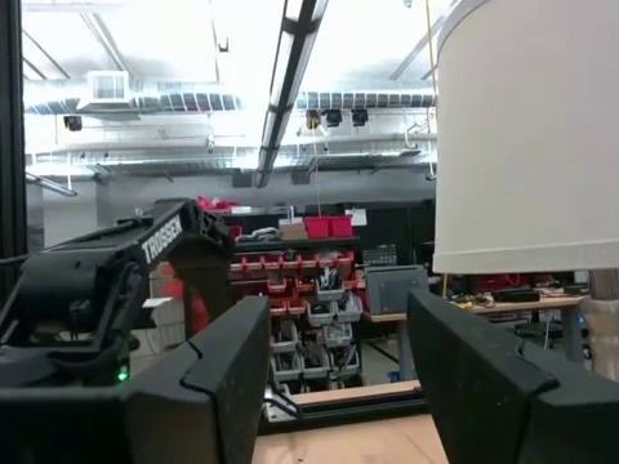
I need to know whether the lamp at pixel (574, 76) is less than 10 cm from the hand's fingertips. Yes or no? Answer: No
